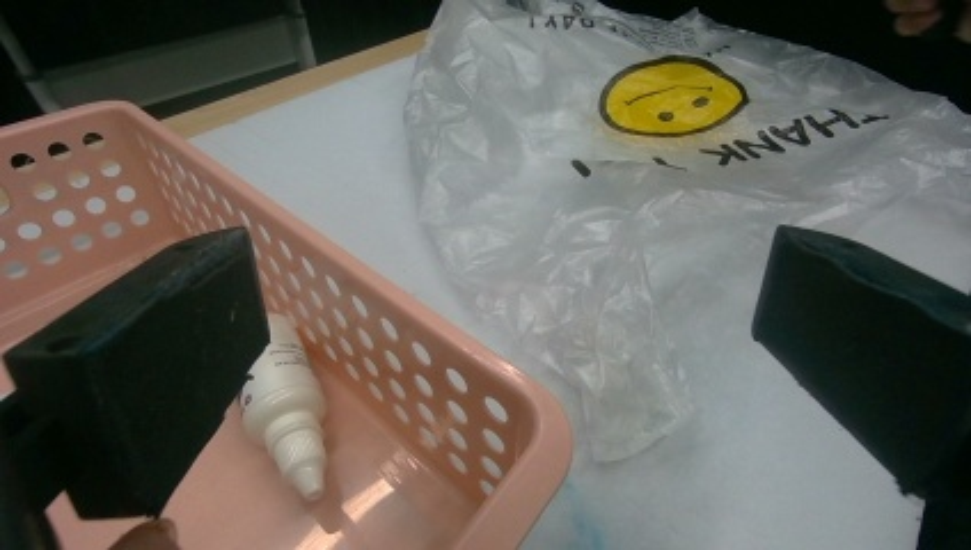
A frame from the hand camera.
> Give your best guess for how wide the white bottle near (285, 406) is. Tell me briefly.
About 3.0 cm across.
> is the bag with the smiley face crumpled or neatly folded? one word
Crumpled
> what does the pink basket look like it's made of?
It looks like molded plastic.
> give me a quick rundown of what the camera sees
A pink basket with round holes is on the left, with a small white bottle lying inside it. A clear bag printed with a yellow smiley face and black lettering is spread over the white tabletop to the right. Two dark gripper jaws come in from the left and right edges.
